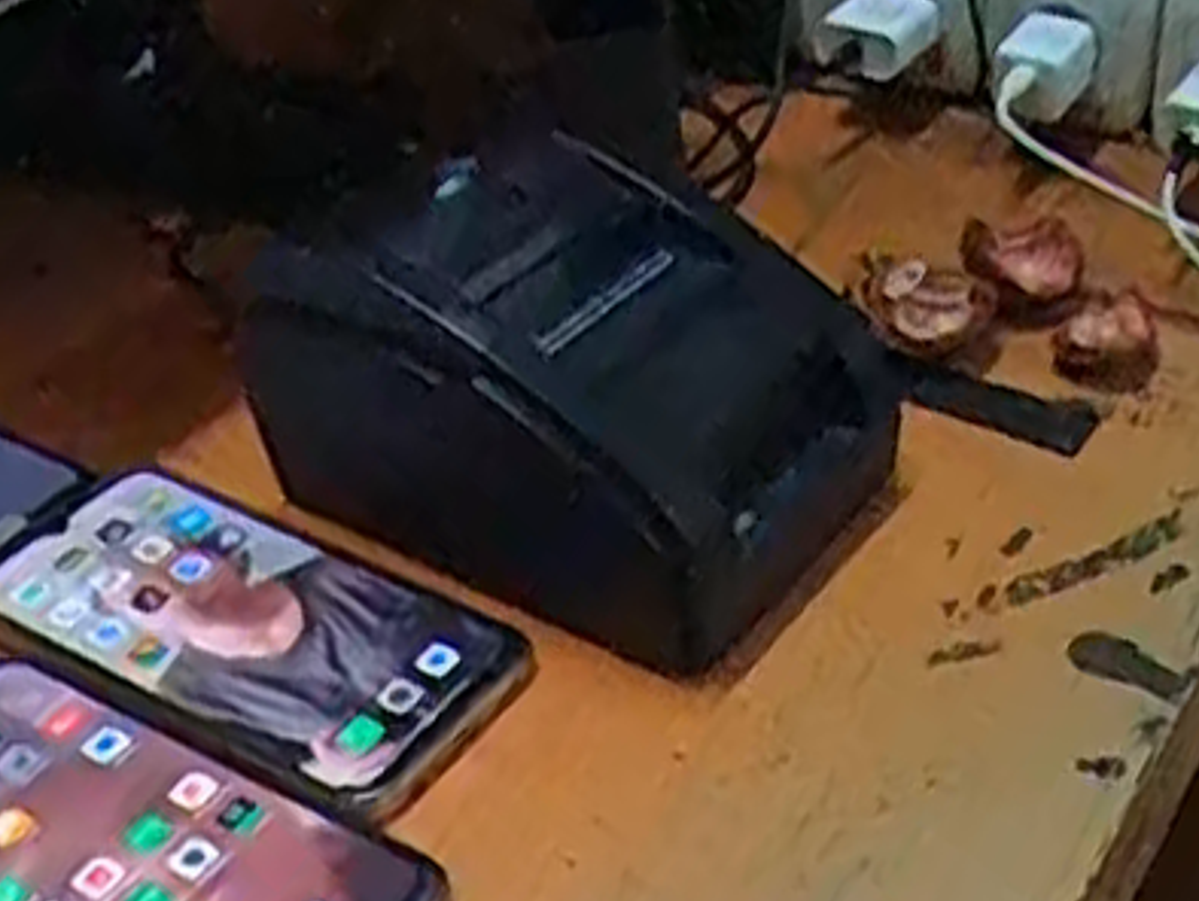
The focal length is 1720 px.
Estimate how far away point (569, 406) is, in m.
0.503
